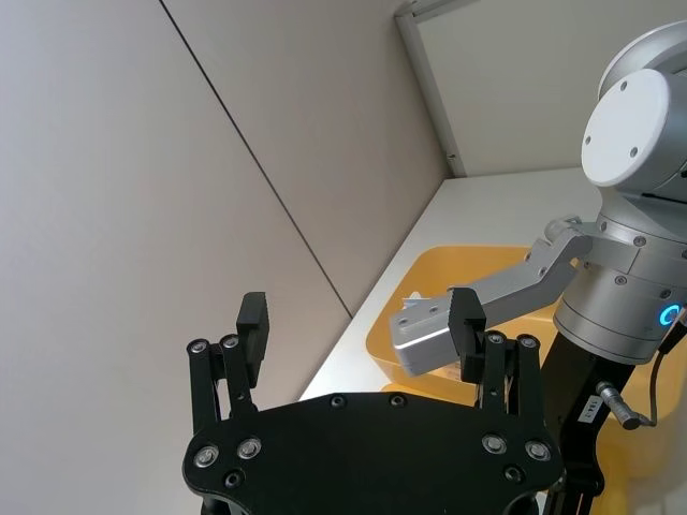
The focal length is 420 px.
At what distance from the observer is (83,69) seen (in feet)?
1.246

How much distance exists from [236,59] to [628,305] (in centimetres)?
48.0

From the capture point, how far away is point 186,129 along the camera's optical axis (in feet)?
1.526

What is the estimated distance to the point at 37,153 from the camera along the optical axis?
1.172 feet

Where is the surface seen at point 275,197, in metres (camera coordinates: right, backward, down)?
(-0.092, -0.577, -0.082)

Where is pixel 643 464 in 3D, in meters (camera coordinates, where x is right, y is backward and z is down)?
(0.252, -0.350, 0.173)

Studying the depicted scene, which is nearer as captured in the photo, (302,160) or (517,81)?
(302,160)

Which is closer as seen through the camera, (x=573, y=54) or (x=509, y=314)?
(x=509, y=314)

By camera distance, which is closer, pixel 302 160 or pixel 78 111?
pixel 78 111

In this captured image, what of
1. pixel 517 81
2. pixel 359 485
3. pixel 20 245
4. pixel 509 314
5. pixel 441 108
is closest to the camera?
pixel 359 485

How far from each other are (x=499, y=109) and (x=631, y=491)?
0.640m

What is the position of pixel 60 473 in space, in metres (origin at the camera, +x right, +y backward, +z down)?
(-0.258, -0.381, 0.197)

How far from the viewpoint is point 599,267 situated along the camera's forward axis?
0.225 m

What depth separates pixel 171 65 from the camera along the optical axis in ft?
1.457

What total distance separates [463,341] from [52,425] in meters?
0.395

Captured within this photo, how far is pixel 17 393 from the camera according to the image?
0.352m

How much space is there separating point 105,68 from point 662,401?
2.063 feet

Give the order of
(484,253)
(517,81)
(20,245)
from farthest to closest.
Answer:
(517,81), (484,253), (20,245)

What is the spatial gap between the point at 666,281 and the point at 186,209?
43.3 centimetres

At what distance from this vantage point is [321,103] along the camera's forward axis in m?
0.627

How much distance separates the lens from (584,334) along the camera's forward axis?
9.13 inches

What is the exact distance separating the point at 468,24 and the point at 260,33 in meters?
0.367

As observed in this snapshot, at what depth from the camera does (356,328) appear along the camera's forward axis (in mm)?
679
